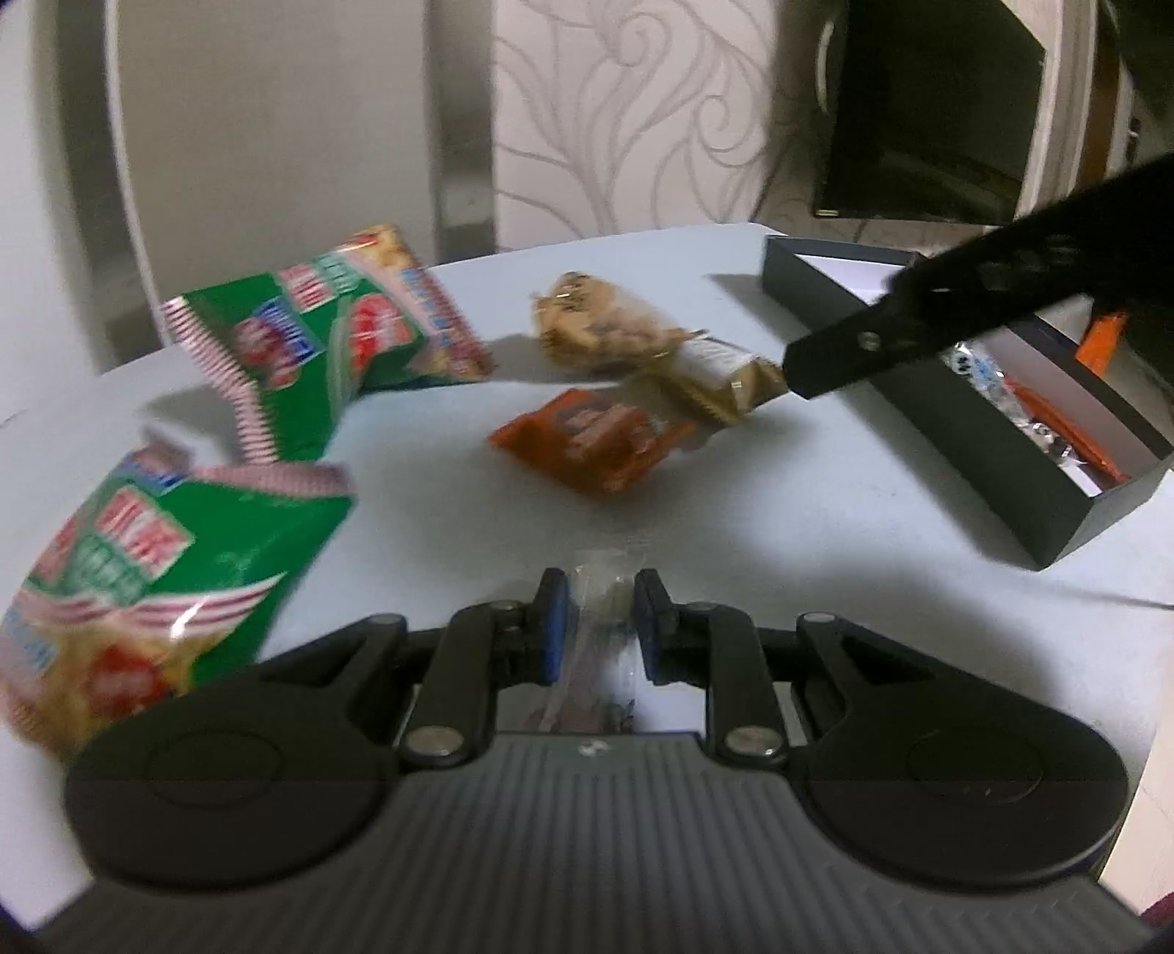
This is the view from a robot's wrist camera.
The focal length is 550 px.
Which is nearer in depth, the black TV or the box?
=> the box
Longest side of the brown packet at x=593, y=326 — how long?
=> 64 mm
How wide must the gripper open to fit around the brown packet at x=593, y=326?
=> 45 mm
Please report the distance between the lens and the brown packet at x=593, y=326.
=> 256 mm
Report the point-to-point distance between the box at x=1054, y=514 and the brown packet at x=593, y=326.
=> 233 mm
